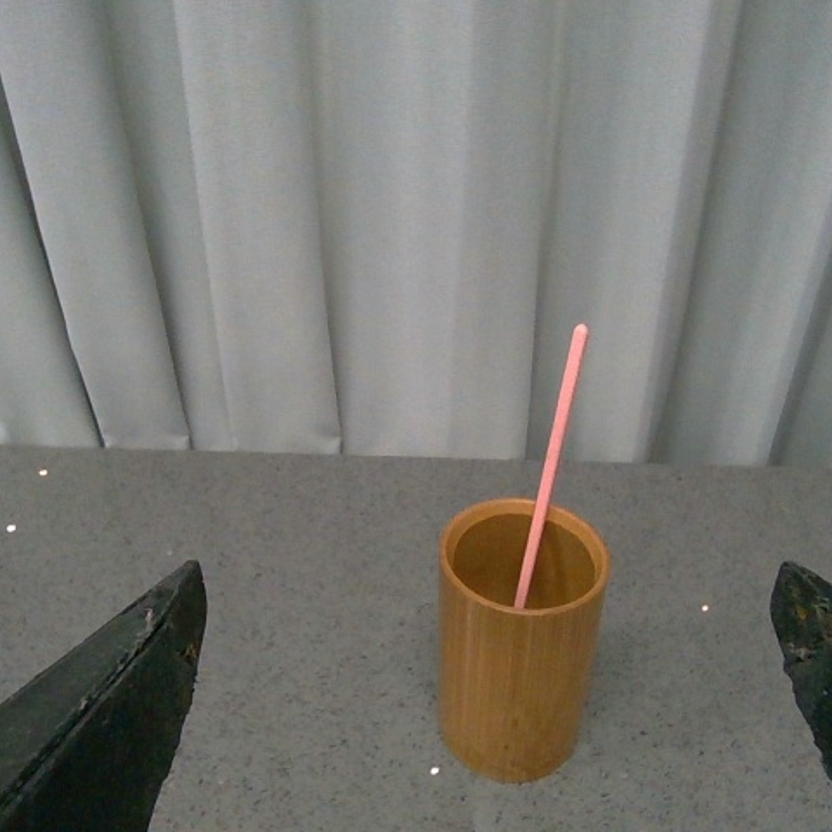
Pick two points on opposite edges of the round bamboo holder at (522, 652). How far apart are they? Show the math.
True size ≈ 7.3 cm
Opposite edges: (441, 639), (594, 641)
Size in the image = √((594 − 441)² + (641 − 639)²) = 153 px
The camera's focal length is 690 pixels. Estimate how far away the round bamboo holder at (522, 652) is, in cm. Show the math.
Depth = focal length × true size / size in the image = 690 × 7.3 / 153 = 32.9 cm
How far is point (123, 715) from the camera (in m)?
0.077
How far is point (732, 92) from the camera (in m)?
0.515
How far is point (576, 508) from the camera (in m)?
0.568
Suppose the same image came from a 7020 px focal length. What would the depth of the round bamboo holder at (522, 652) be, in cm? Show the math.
Depth = focal length × true size / size in the image = 7020 × 7.3 / 153 = 334.9 cm
